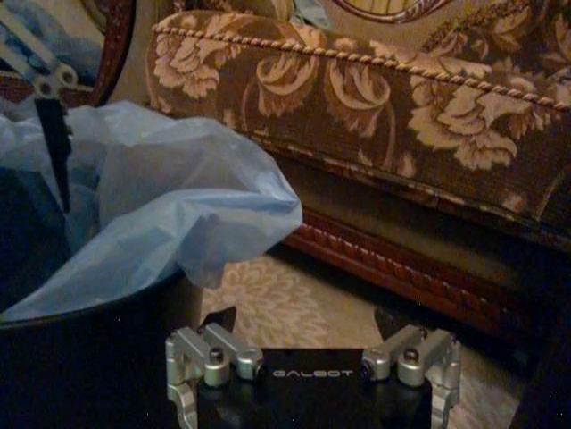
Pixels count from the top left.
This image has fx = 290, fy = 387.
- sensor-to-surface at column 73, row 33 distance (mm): 1257
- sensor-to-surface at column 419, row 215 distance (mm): 649
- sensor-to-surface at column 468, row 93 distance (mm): 528
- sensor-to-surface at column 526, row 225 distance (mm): 517
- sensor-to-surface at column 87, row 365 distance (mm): 155
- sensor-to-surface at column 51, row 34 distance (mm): 1192
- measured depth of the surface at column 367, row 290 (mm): 838
